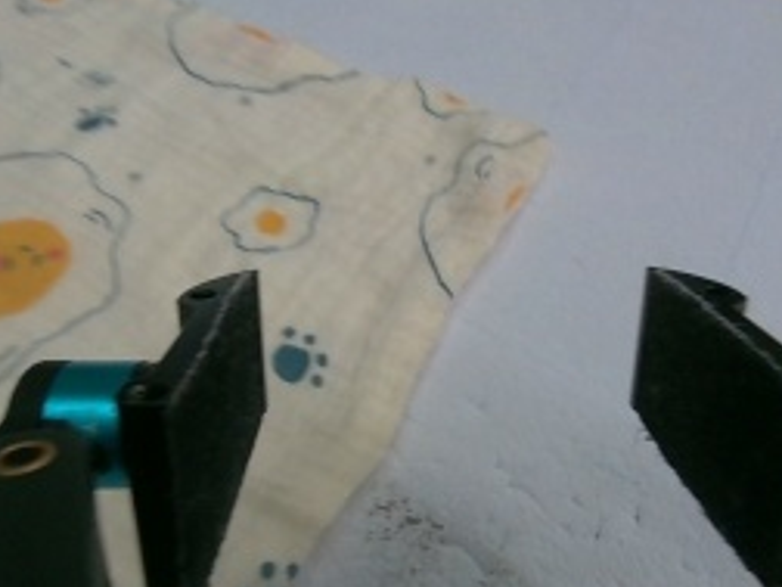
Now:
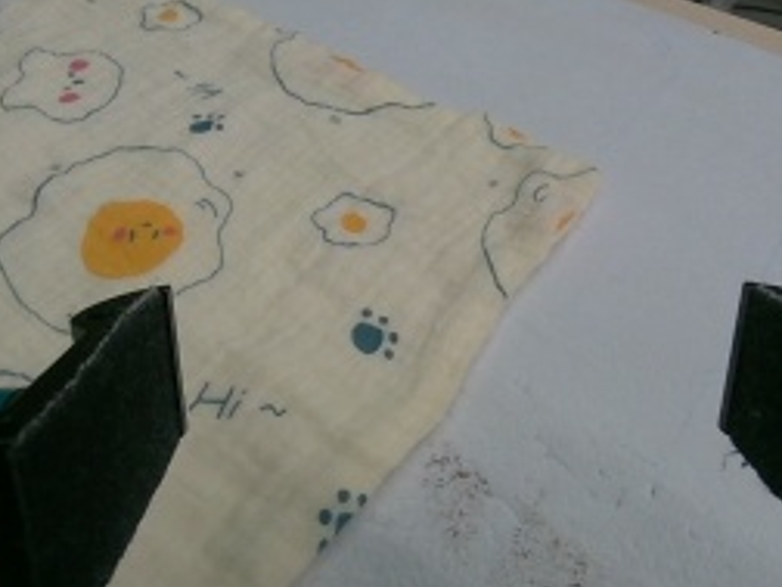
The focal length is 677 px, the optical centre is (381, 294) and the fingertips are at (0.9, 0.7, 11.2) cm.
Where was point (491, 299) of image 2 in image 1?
[435, 300]
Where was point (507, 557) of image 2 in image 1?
out of view
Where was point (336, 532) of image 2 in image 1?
out of view
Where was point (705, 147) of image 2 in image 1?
[666, 95]
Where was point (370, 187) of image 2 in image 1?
[289, 178]
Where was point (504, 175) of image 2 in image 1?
[442, 149]
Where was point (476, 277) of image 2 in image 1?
[415, 276]
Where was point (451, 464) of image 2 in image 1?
[398, 509]
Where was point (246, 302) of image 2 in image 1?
[146, 333]
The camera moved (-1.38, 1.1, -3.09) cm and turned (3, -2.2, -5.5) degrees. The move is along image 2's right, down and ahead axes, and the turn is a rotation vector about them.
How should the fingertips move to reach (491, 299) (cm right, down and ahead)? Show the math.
Match in image 1: (435, 300)
Lens distortion: small
Corrected for the turn = (435, 300) rotated by (-3, 2.2, 5.5) degrees = (459, 342)
Disparity in y = 342 − 299 = 43 px
Pixels from centre = 342 − 294 = 48 px
Depth = (focal length × move down − pixels from centre × move ahead) / disparity = (677 × 1.1 − 48 × (-3.09)) / 43 = (744.7 − (-148.32)) / 43 = 893.02 / 43 = 20.8 cm
Right of the camera = (x − centre x) × depth / focal length = (491 − 381) × 20.8 / 677 = 3.4 cm
Down from the camera = (y − centre y) × depth / focal length = (299 − 294) × 20.8 / 677 = 0.2 cm
From the fingertips = (right, down, depth) − fingertips = (3.4, 0.2, 20.8) − (0.9, 0.7, 11.2) = (2.5, -0.5, 9.6) cm
Is that point where the fingertips would close? no
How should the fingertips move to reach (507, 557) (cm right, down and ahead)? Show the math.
Match in image 1: out of view, so can't triangulate
Depth by eye ≈ 16.0 cm
Right of the camera = (x − centre x) × depth / focal length = (507 − 381) × 16.0 / 677 = 3.0 cm
Down from the camera = (y − centre y) × depth / focal length = (557 − 294) × 16.0 / 677 = 6.2 cm
From the fingertips = (right, down, depth) − fingertips = (3.0, 6.2, 16.0) − (0.9, 0.7, 11.2) = (2.1, 5.5, 4.8) cm
Is that point where the fingertips would close? no
